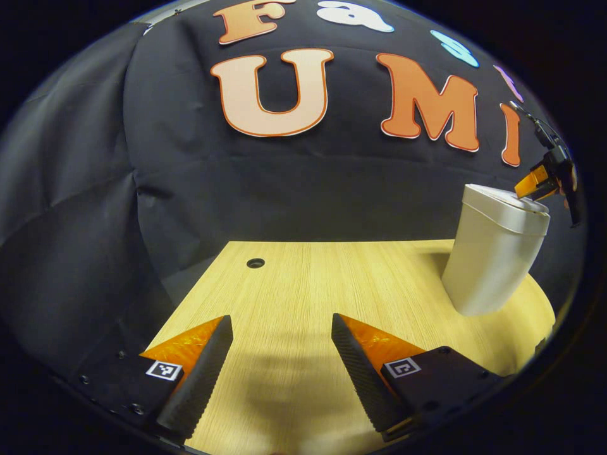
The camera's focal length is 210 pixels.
(1) Could you estimate how far the surface at (317, 122) is from the camera?
Solution: 19.0in
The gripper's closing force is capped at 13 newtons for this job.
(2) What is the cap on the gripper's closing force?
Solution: The closing force is capped at 13 newtons.
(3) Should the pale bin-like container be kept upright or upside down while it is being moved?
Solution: Upright
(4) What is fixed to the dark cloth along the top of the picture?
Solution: Large cut-out letters
(5) which of the surface at (303, 95) and the surface at (365, 150) does the camera see from farther away
Solution: the surface at (365, 150)
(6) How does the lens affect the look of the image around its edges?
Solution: The wide-angle lens bends the scene and leaves the corners dark.
